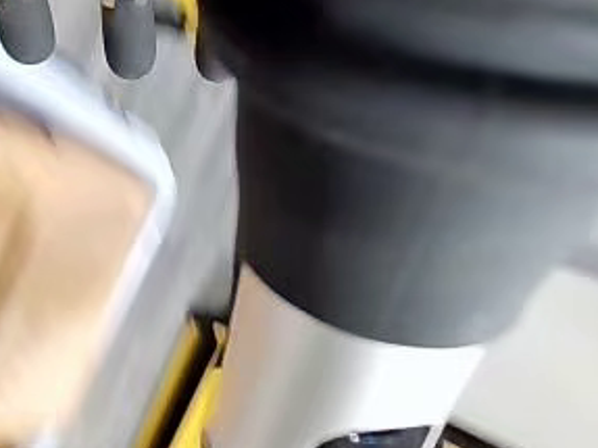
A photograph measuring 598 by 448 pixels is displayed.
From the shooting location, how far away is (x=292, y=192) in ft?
0.25

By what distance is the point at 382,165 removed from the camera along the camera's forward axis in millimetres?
68

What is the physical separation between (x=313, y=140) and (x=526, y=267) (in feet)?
0.10

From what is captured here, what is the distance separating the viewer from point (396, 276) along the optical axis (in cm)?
7.8

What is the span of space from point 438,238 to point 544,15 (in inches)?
1.02

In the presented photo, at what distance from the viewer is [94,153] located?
1.179 ft

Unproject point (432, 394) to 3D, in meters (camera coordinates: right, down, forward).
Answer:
(0.019, 0.026, 0.099)

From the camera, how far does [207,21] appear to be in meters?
0.07

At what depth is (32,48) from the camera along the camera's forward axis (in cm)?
15.6

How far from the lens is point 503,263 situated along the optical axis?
0.08m

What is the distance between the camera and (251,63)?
0.07 meters

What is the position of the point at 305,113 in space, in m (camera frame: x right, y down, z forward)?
(0.000, -0.012, 0.067)

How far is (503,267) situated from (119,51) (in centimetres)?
13.7

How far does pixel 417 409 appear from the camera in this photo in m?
0.10

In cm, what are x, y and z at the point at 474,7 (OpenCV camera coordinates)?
(1.5, -1.9, 5.8)
